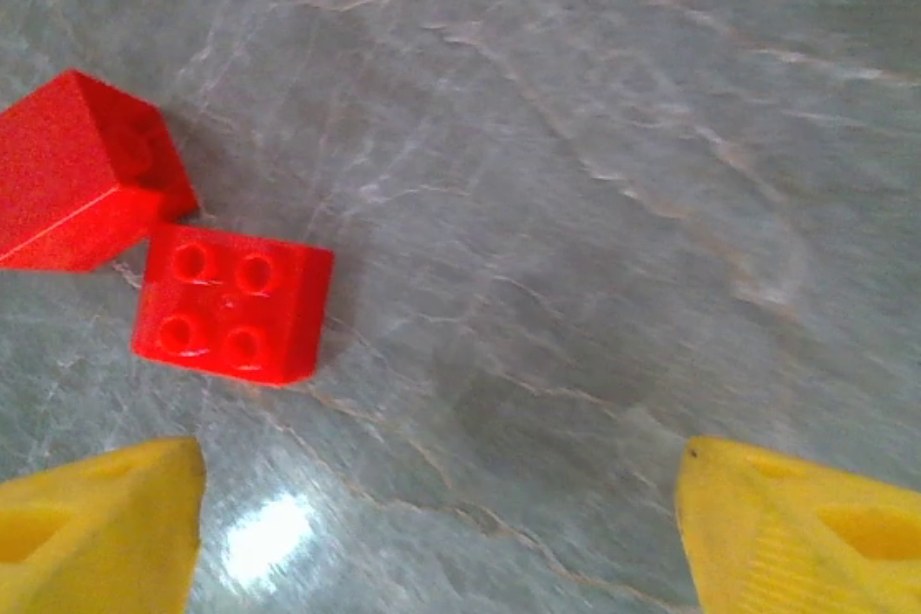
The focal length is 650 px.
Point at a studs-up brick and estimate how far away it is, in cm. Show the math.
Pixel: (235, 306)
Opposite edges: (142, 289), (324, 322)
Size in the image = √((324 − 142)² + (322 − 289)²) = 185 px
Actual size ≈ 4.3 cm
Depth = focal length × actual size ÷ size in the image = 650 × 4.3 ÷ 185 = 15.1 cm
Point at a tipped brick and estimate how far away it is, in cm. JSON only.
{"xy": [61, 174], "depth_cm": 14.2}
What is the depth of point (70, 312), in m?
0.174
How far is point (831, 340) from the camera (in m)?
0.135
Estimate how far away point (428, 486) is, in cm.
14.9
